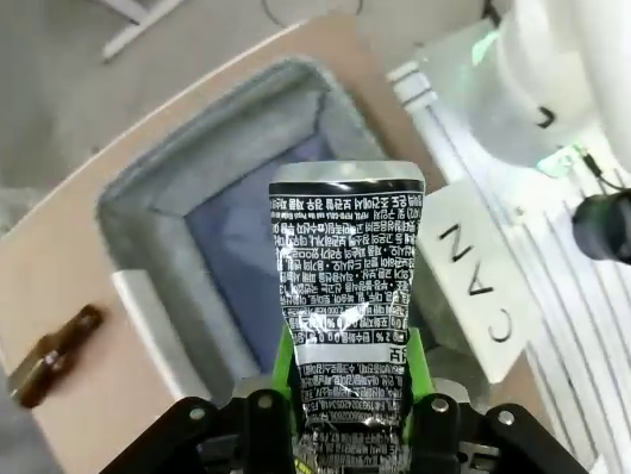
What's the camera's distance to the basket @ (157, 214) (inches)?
Around 14.7in.

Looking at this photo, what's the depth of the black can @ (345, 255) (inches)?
Around 4.5in.

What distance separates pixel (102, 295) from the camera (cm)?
Around 39.4cm.

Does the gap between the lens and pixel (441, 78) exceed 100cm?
No.

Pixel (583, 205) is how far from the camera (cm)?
Around 37.3cm.

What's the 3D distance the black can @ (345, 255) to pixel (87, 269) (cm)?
Around 37.5cm.

